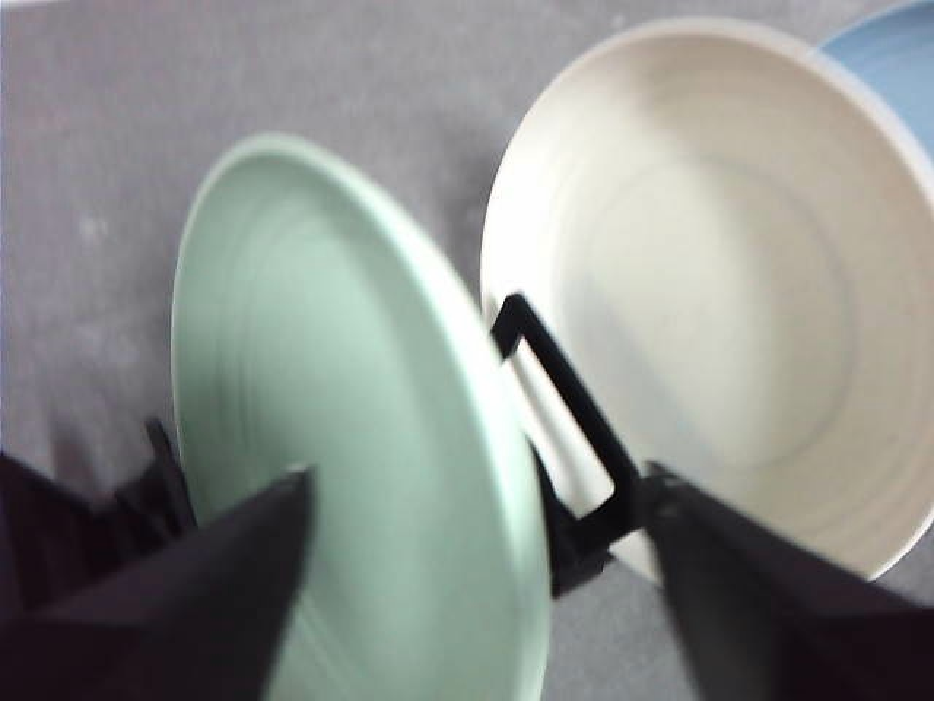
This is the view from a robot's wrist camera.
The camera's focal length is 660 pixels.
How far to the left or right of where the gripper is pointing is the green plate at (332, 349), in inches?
Left: 1.8in

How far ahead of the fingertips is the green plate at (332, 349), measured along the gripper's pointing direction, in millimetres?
82mm

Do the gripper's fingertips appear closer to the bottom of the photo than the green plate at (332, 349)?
Yes

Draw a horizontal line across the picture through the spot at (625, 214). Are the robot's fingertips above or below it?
Below

